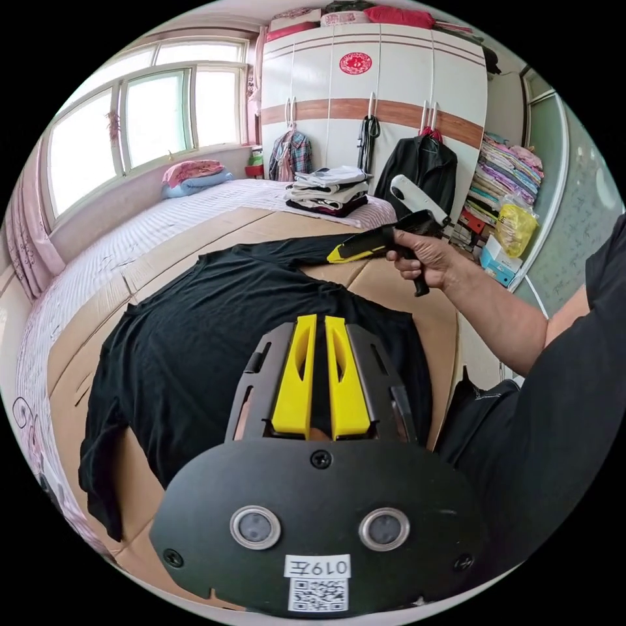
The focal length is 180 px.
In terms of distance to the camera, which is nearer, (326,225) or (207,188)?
(326,225)

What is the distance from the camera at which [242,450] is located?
0.047 m

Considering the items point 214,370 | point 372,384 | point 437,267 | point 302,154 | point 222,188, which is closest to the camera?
point 372,384

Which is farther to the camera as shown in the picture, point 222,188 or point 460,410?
point 222,188

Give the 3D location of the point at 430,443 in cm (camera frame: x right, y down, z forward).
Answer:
(17.1, 18.6, 20.1)

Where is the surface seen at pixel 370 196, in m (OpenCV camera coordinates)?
(0.375, -0.823, 1.056)

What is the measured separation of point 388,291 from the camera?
1.300 ft

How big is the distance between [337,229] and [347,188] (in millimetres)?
306

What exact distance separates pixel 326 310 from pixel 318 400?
163 mm

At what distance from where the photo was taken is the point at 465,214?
4.374 ft

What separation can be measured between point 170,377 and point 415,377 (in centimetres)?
40.8

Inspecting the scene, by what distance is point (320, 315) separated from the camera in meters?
0.336

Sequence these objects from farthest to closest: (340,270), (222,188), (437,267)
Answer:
(222,188) > (340,270) > (437,267)

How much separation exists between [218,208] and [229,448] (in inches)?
49.14

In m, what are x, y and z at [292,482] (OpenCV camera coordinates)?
(-0.006, 0.047, 0.040)

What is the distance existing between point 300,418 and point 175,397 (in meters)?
0.282

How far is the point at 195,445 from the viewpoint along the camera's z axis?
184 mm

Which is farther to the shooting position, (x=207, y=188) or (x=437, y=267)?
(x=207, y=188)

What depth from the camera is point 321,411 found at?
0.763 feet

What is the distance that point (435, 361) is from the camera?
0.936ft

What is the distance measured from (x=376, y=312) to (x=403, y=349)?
0.089 metres

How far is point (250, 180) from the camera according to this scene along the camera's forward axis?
4.624ft

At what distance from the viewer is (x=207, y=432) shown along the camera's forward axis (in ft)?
0.652
